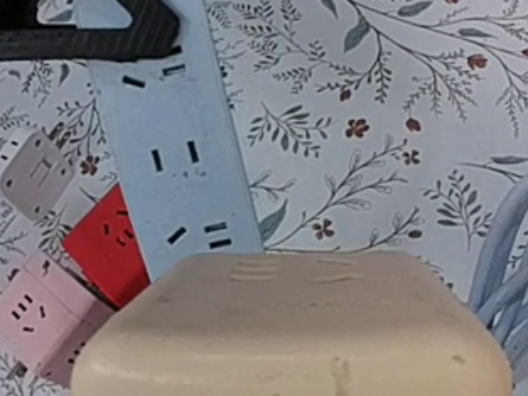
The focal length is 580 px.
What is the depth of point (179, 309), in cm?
7.5
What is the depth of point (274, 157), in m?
0.401
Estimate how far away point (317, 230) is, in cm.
36.0
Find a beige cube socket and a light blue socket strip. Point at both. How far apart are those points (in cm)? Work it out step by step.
Beige cube socket: at (270, 390), depth ≈ 6.2 cm
Light blue socket strip: at (166, 112), depth ≈ 19.1 cm
Difference across the image ≈ 5.1 cm
Depth difference = 19.1 − 6.2 = 12.9 cm
Total distance = √(difference across the image² + depth difference²) = √(5.1² + 12.9²) = 13.9 cm
